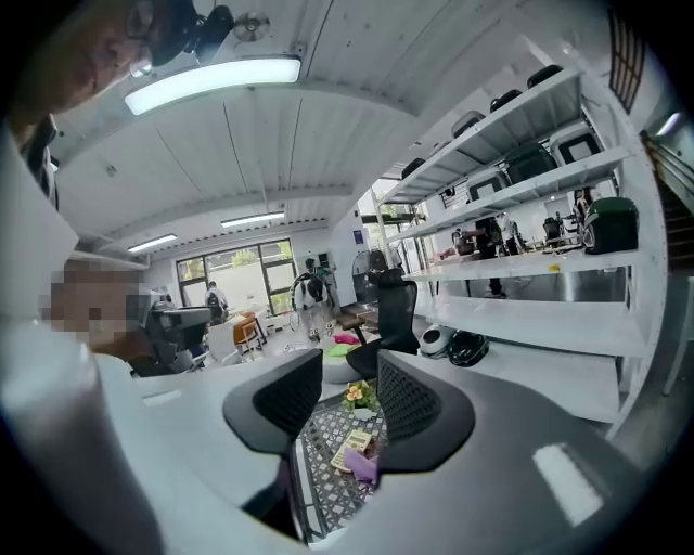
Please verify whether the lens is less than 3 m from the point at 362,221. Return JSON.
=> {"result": false}
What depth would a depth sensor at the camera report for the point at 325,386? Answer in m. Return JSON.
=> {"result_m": 1.65}
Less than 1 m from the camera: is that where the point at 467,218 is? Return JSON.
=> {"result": false}
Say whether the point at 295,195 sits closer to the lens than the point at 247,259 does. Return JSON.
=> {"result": true}
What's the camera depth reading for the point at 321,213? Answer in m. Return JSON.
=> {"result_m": 4.20}
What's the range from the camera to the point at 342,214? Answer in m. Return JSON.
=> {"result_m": 3.86}
